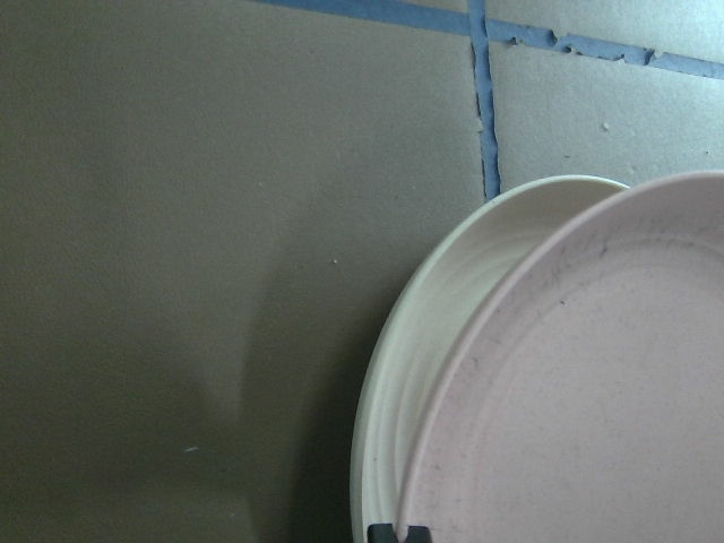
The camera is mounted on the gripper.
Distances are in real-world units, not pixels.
Q1. I'm wondering how far point (210, 499) is from point (304, 95).
A1. 0.148 metres

Q2. What depth would a depth sensor at the camera report for point (421, 341)?
A2. 0.208 metres

Q3. Is point (304, 95) or is point (35, 45) the farther one from the camera?
A3. point (304, 95)

Q4. Point (439, 455) or point (519, 17): which one is nearer the camera?
A4. point (439, 455)

Q5. how far between point (35, 45) and point (155, 19)
A5. 0.038 metres

